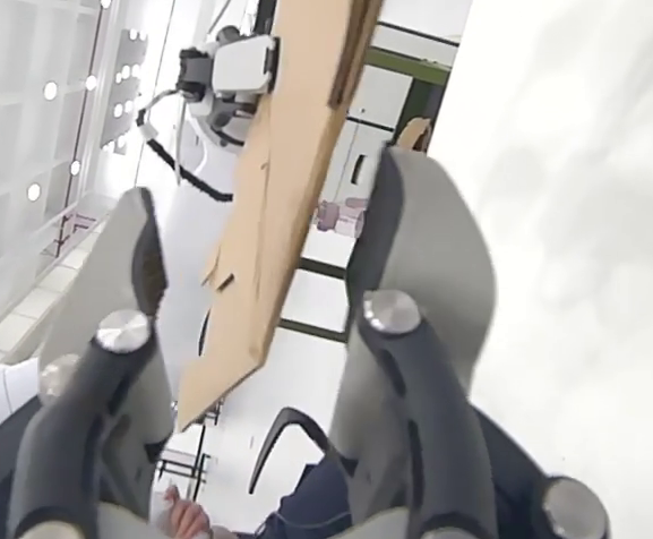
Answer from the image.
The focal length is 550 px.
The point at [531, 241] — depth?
around 0.44 m
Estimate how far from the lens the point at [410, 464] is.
around 0.07 m
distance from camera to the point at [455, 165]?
around 0.61 m
